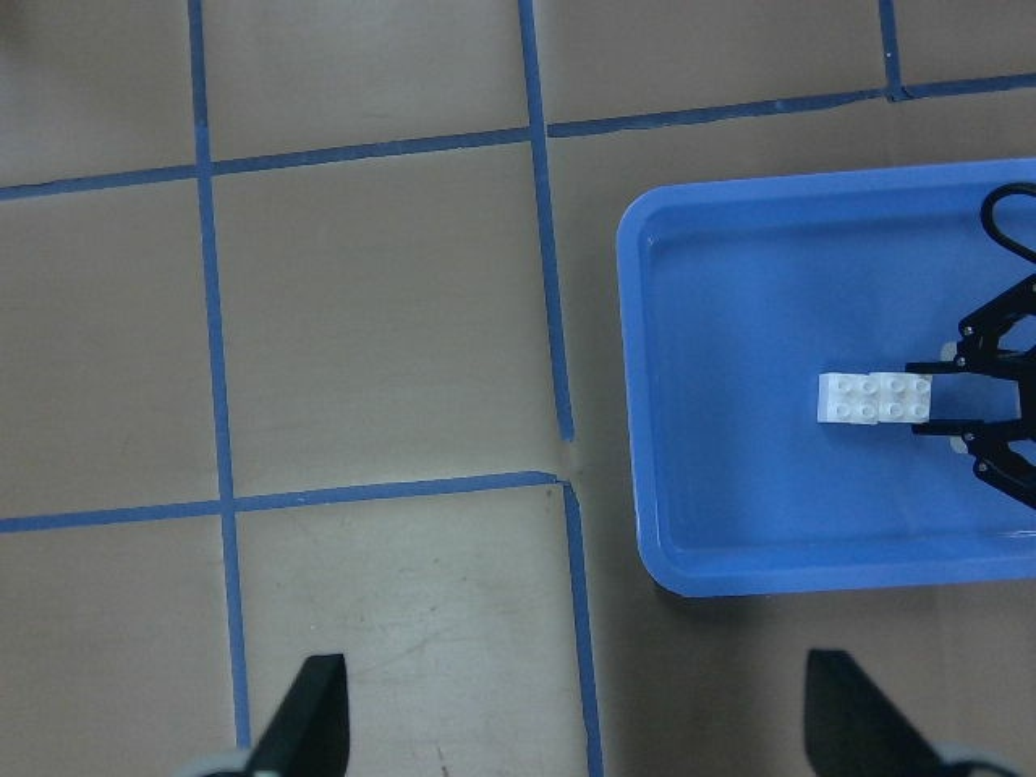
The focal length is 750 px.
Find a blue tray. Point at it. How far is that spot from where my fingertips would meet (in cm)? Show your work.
Where the fingertips would meet: pixel (580, 660), depth ≈ 16.0 cm
Blue tray: pixel (764, 284), depth ≈ 51.2 cm
Forward = object depth − fingertip depth = 51.2 − 16.0 = 35.2 cm
Right of the fingertips ≈ 15.2 cm
Down from the fingertips ≈ -12.9 cm
Distance = √(forward² + right² + down²) = √(35.2² + 15.2² + (-12.9)²) = 40.5 cm
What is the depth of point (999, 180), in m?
0.478
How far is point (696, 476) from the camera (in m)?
0.509
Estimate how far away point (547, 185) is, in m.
0.523
